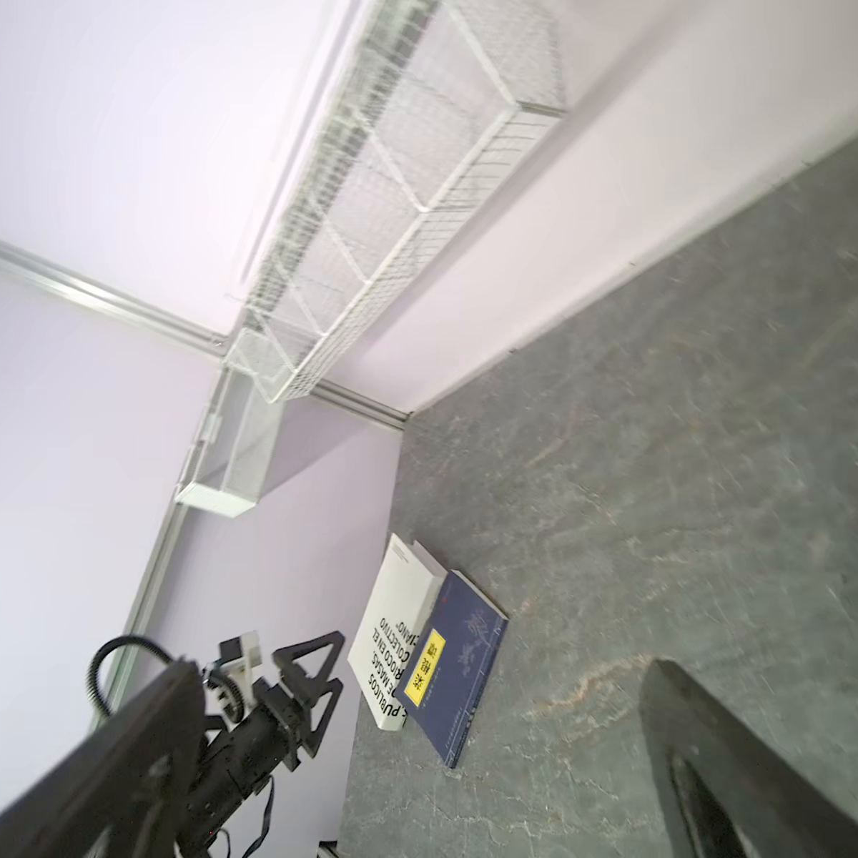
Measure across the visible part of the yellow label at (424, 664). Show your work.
Actual size ≈ 9.7 cm
Opposite edges: (410, 701), (438, 633)
Apparent size = √((438 − 410)² + (701 − 633)²) = 74 px
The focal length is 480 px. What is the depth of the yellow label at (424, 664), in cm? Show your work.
Distance = focal length × actual size ÷ apparent size = 480 × 9.7 ÷ 74 = 62.9 cm
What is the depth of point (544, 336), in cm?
71.7
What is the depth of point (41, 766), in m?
0.639
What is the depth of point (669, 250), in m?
0.562
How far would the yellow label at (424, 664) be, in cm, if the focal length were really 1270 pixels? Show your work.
Distance = focal length × actual size ÷ apparent size = 1270 × 9.7 ÷ 74 = 166.5 cm
